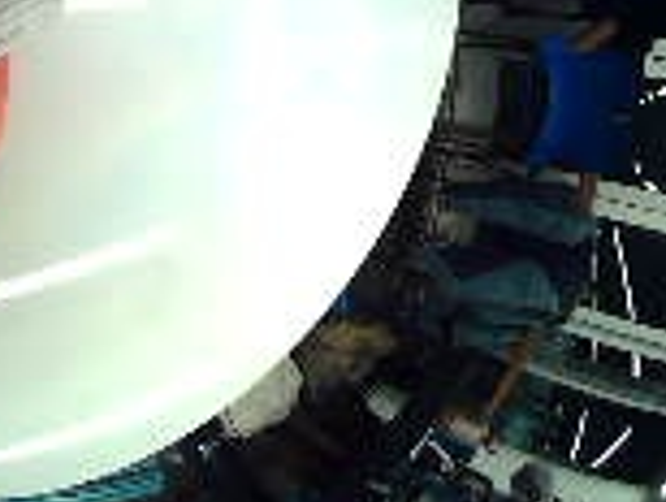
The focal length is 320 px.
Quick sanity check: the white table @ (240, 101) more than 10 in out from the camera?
Nope

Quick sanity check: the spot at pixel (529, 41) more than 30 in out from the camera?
Yep

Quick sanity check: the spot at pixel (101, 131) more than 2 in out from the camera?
Yep

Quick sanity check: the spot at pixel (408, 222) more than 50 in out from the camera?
Yep

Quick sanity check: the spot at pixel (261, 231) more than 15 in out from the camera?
Nope

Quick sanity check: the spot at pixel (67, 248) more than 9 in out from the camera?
Nope

